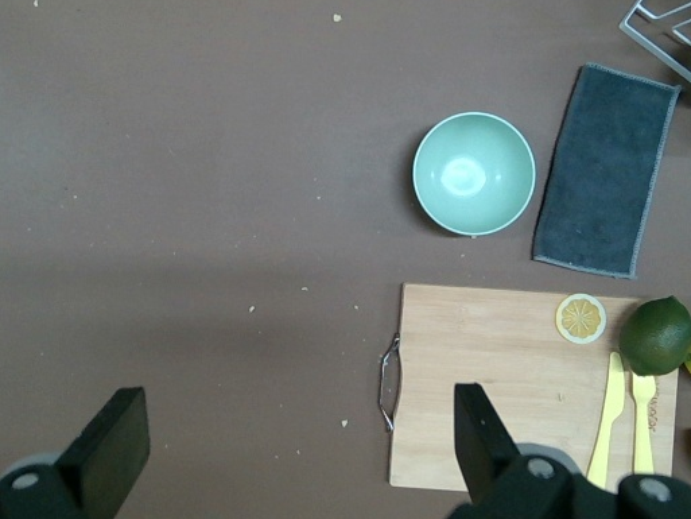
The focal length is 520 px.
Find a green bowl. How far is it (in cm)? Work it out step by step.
Location: (473, 170)
Edges: (431, 130), (516, 216)
Apparent size = sqrt((516 - 431)**2 + (216 - 130)**2) = 121 px
Actual size ~ 13.3 cm
Depth = focal length * actual size / apparent size = 520 * 13.3 / 121 = 57.2 cm
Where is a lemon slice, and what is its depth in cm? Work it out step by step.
Location: (581, 314)
Edges: (555, 318), (606, 318)
Apparent size = 606 - 555 = 51 px
Actual size ~ 6.0 cm
Depth = focal length * actual size / apparent size = 520 * 6.0 / 51 = 61.2 cm
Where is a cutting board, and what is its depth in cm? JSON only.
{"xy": [493, 339], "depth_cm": 60.3}
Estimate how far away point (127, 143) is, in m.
0.61
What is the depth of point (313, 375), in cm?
61.1
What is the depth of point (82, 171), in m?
0.61
